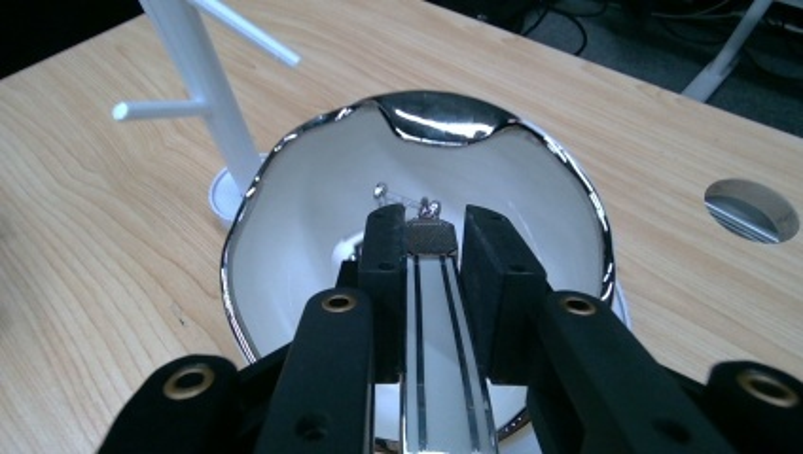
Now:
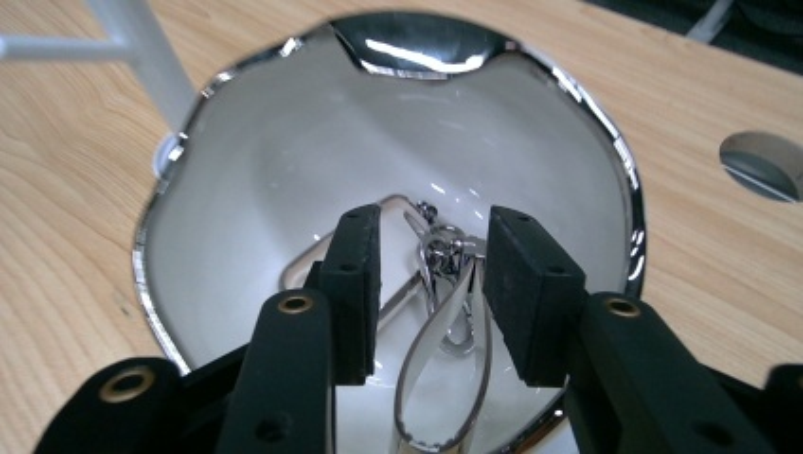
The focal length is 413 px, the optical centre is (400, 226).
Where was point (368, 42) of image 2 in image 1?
[404, 115]
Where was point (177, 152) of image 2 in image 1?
[250, 191]
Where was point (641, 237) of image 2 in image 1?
[611, 267]
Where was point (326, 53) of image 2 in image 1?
[370, 120]
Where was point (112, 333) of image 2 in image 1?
[171, 340]
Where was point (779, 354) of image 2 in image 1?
hidden
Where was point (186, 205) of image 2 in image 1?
[255, 233]
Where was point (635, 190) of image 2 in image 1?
[605, 232]
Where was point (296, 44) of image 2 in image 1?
[347, 111]
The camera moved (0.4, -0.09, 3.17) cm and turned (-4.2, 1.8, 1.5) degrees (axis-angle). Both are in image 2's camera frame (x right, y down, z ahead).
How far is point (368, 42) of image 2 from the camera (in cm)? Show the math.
Match in image 1: (404, 115)
Lens distortion: small
Corrected for the turn = (404, 115) rotated by (4.2, -1.8, -1.5) degrees = (388, 82)
Parallax in y = 82 − 42 = 40 px
Pixels from centre = 82 − 226 = -144 px
Depth = (focal length × move down − pixels from centre × move ahead) / parallax = (413 × (-0.09) − (-144) × 3.17) / 40 = (-37.17 − (-456.48)) / 40 = 419.31 / 40 = 10.5 cm
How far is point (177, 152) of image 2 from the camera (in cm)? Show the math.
Match in image 1: (250, 191)
Lens distortion: small
Corrected for the turn = (250, 191) rotated by (4.2, -1.8, -1.5) degrees = (232, 164)
Parallax in x = 232 − 177 = 55 px
Pixels from centre = 232 − 400 = -168 px
Depth = (focal length × move right − pixels from centre × move ahead) / parallax = (413 × 0.4 − (-168) × 3.17) / 55 = (165.2 − (-532.56)) / 55 = 697.76 / 55 = 12.7 cm
